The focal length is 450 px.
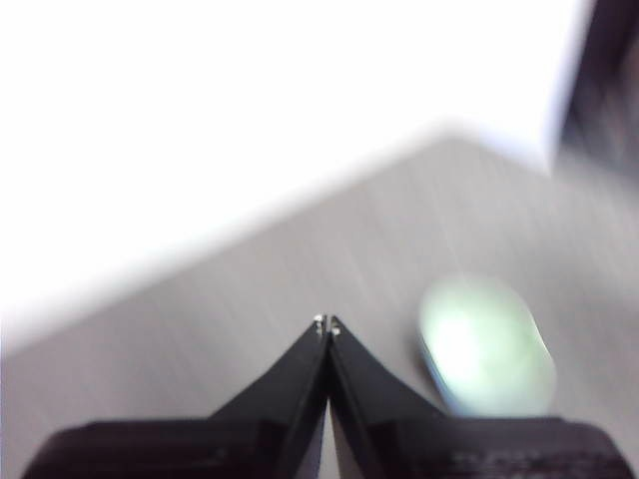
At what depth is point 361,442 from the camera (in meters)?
0.078

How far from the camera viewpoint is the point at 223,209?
0.858 meters

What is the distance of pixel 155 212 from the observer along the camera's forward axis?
2.522 ft

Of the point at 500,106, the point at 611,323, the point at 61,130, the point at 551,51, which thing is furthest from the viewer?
the point at 500,106

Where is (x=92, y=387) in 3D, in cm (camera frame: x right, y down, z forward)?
(-31.5, 19.8, 61.1)

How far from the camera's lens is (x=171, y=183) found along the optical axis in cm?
76.2

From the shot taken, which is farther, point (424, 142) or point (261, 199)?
point (424, 142)

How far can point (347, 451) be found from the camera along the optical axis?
9.5cm

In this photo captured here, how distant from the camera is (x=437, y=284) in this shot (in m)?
0.744

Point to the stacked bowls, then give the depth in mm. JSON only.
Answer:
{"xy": [486, 345], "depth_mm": 616}

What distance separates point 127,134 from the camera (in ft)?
2.208

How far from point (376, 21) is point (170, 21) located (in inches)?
15.86

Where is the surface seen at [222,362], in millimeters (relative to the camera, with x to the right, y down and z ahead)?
(-148, 172, 638)

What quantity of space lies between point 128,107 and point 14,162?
16.3 centimetres

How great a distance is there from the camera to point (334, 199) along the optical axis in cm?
90.9

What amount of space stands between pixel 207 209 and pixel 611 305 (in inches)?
27.28

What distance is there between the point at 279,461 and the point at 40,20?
63.2cm

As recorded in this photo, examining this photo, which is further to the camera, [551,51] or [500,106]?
[500,106]
